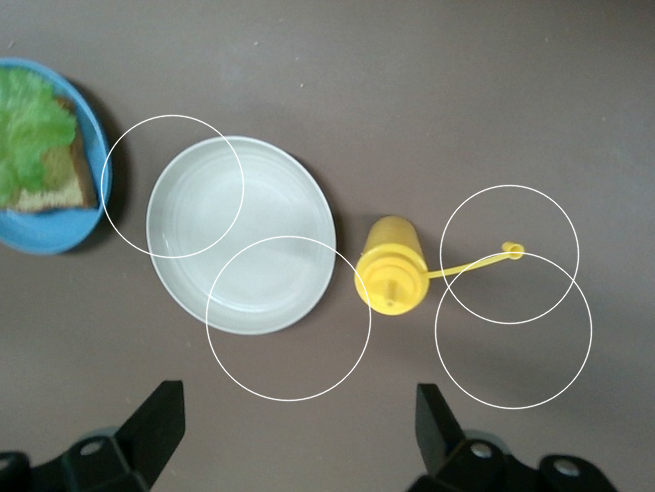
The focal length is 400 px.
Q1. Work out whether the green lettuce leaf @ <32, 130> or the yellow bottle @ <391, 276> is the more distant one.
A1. the green lettuce leaf

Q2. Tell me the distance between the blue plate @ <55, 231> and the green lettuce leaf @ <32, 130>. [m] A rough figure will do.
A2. 0.11 meters

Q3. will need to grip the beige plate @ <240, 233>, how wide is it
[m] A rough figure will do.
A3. 0.20 meters

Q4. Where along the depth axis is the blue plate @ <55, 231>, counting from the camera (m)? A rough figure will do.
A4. 0.45 meters

